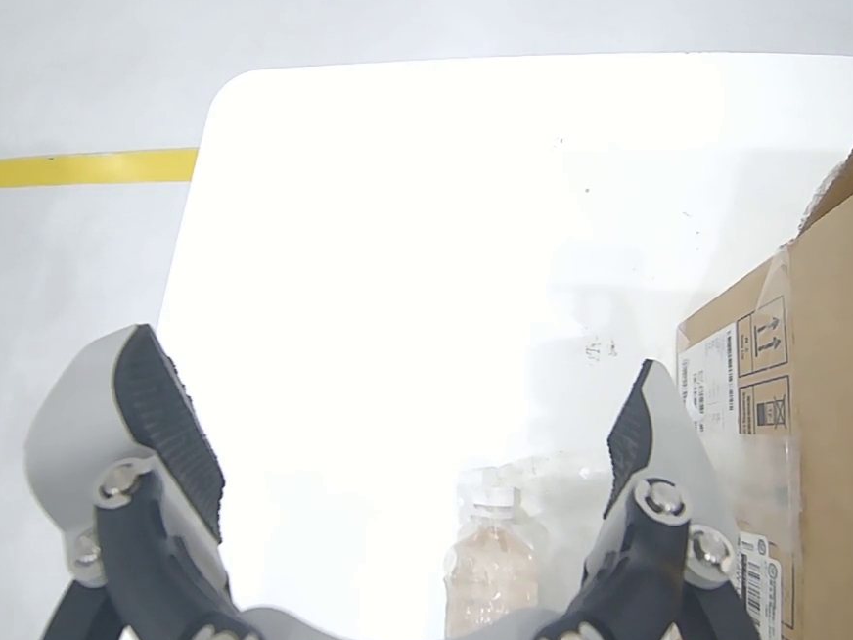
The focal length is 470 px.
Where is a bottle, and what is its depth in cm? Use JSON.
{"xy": [492, 569], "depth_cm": 32.1}
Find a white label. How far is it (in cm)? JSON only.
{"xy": [709, 364], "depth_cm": 29.2}
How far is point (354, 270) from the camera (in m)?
0.428
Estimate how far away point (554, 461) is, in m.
0.360
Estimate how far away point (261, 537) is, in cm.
38.9
